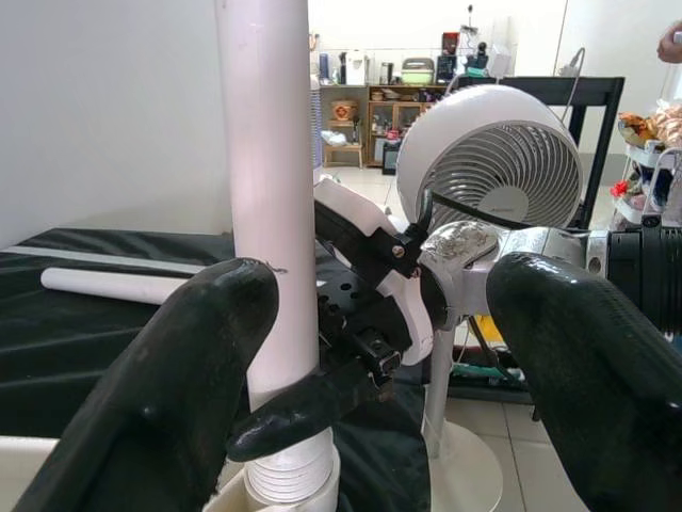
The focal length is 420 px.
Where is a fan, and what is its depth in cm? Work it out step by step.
Location: (491, 149)
Opposite edges: (401, 151), (578, 157)
Span in the image = sqrt((578 - 401)^2 + (157 - 151)^2) = 177 px
Actual span: about 19.7 cm
Distance = focal length * actual span / span in the image = 420 * 19.7 / 177 = 46.7 cm
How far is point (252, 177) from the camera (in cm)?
18.5
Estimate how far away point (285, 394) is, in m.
0.197
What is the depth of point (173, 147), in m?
0.889
